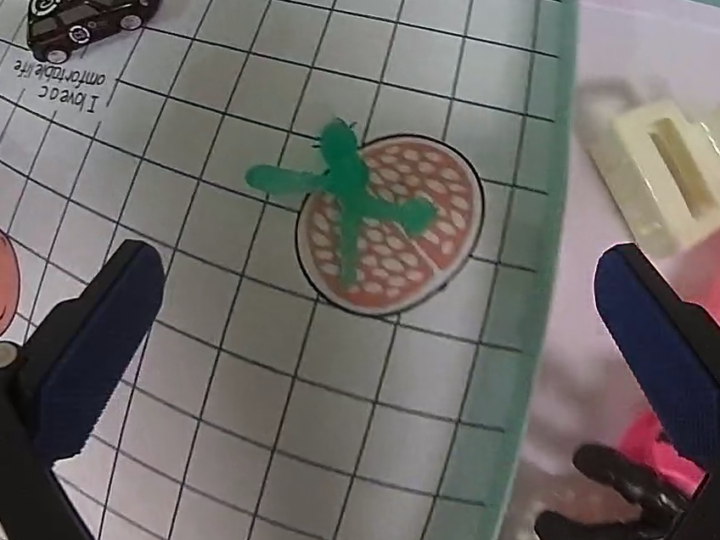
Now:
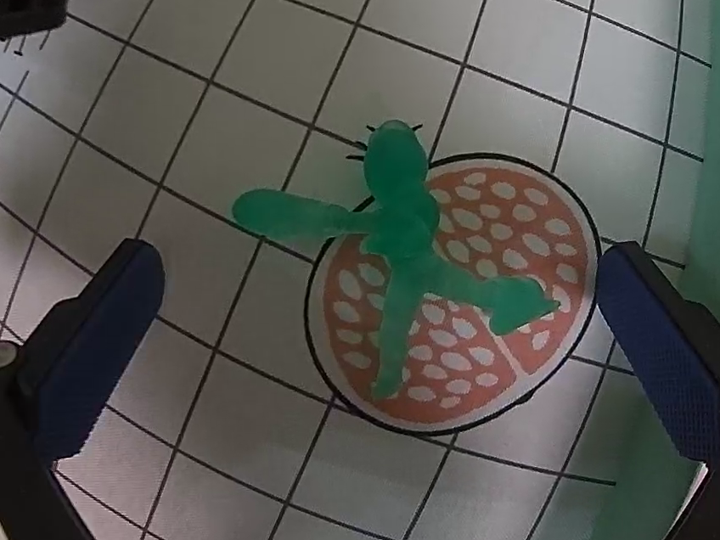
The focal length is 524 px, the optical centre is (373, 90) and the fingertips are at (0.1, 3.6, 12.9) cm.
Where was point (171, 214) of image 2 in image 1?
[208, 196]
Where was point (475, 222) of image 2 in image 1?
[394, 176]
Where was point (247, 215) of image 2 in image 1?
[255, 188]
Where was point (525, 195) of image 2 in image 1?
[426, 156]
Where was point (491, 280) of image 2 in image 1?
[408, 210]
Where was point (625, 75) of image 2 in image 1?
[492, 73]
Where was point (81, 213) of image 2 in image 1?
[149, 205]
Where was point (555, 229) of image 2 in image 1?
[448, 175]
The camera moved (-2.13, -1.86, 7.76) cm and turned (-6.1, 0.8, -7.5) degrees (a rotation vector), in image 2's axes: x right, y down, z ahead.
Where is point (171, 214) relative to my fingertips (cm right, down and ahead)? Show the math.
Match in image 1: (208, 196)
Lens distortion: significant, but it mostly cancels in the depth
Corrected for the turn = (208, 196) rotated by (6.1, -0.8, 7.5) degrees = (194, 117)
Shift in y = 117 - 214 = -97 px
Pixels from centre = 117 - 90 = 27 px
Depth = (focal length * move down - pixels from centre * move ahead) / shift = (524 * (-1.86) - 27 * 7.76) / (-97) = (-974.64 - 209.52) / (-97) = -1184.16 / (-97) = 12.2 cm
Right of the camera ~ -5.1 cm
Down from the camera ~ 3.1 cm
Offset = (right, down, depth) - fingertips = (-5.1, 3.1, 12.2) - (0.1, 3.6, 12.9) = (-5.2, -0.5, -0.7) cm
Between the fingers? no
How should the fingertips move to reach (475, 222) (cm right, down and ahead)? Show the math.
Match in image 1: (394, 176)
Lens distortion: small
Corrected for the turn = (394, 176) rotated by (6.1, -0.8, 7.5) degrees = (379, 121)
Shift in y = 121 - 222 = -101 px
Pixels from centre = 121 - 90 = 31 px
Depth = (focal length * move down - pixels from centre * move ahead) / shift = (524 * (-1.86) - 31 * 7.76) / (-101) = (-974.64 - 240.56) / (-101) = -1215.2 / (-101) = 12.0 cm
Right of the camera ~ 2.4 cm
Down from the camera ~ 3.2 cm
Offset = (right, down, depth) - fingertips = (2.4, 3.2, 12.0) - (0.1, 3.6, 12.9) = (2.3, -0.4, -0.9) cm
Between the fingers? maybe
